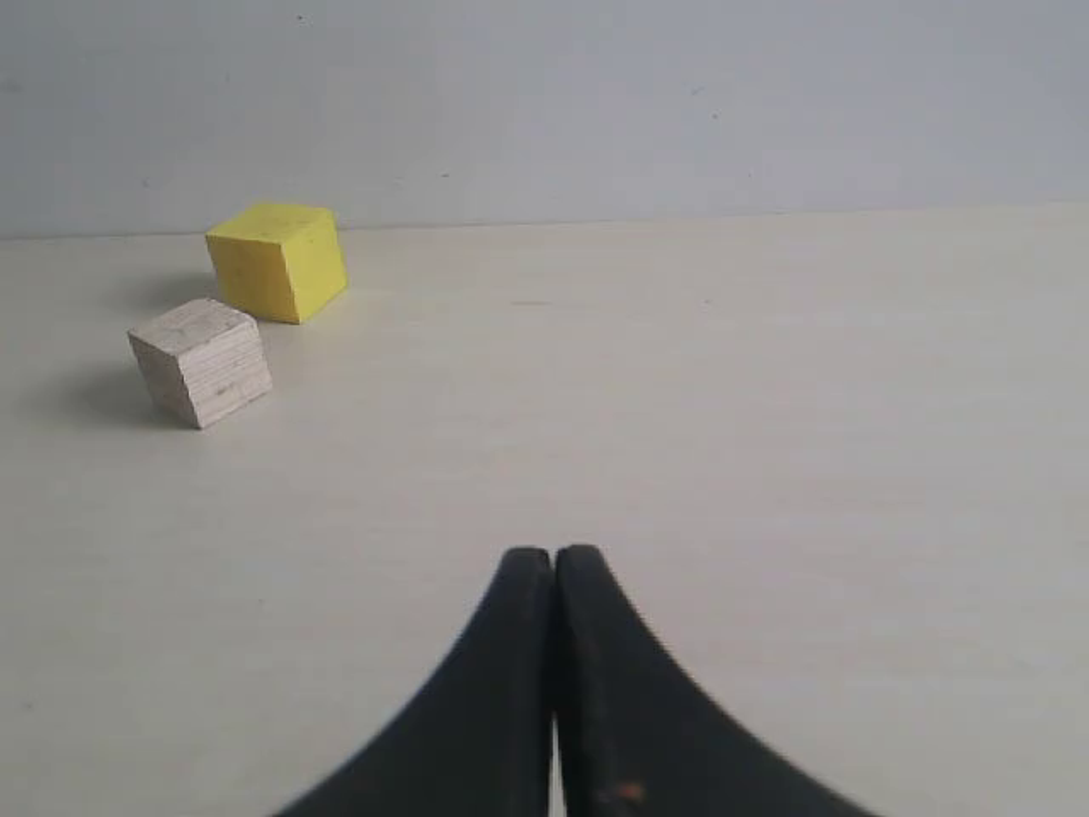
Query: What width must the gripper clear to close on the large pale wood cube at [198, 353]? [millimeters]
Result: 70 mm
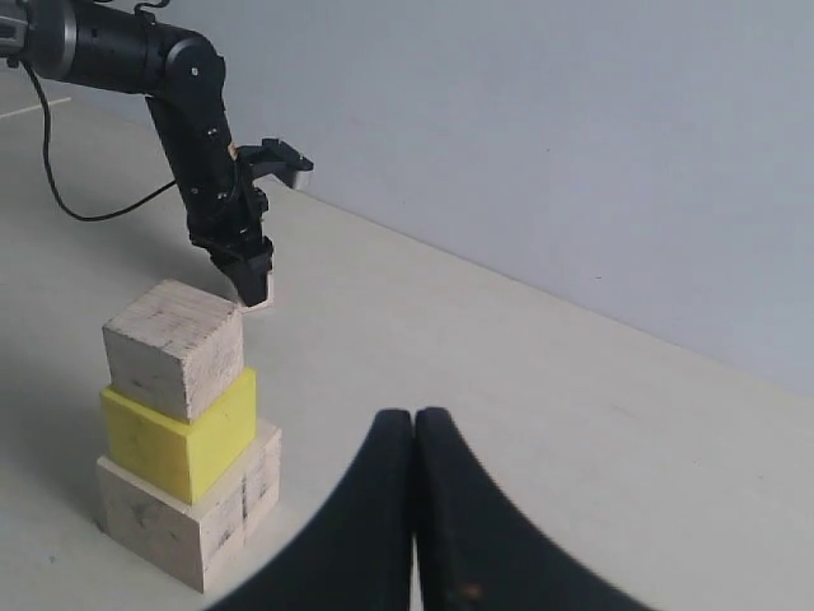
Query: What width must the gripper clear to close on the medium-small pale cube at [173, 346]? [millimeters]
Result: 73 mm
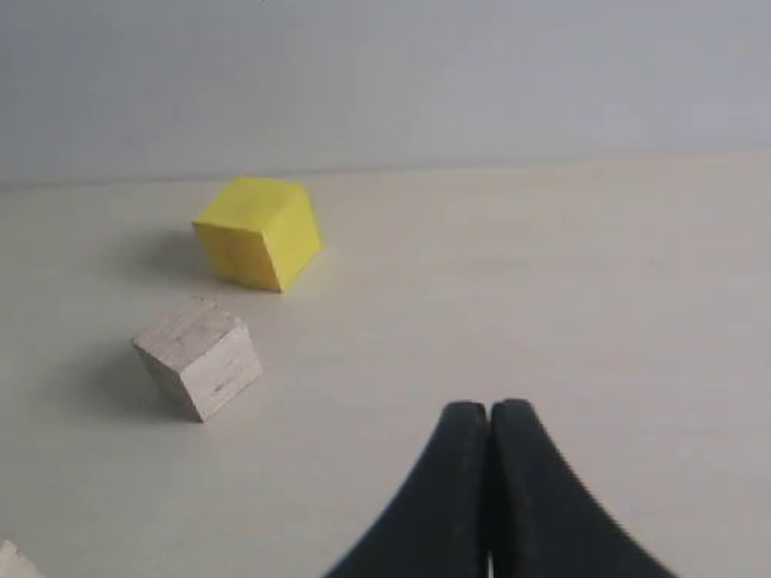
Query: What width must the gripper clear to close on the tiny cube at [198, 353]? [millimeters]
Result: 67 mm
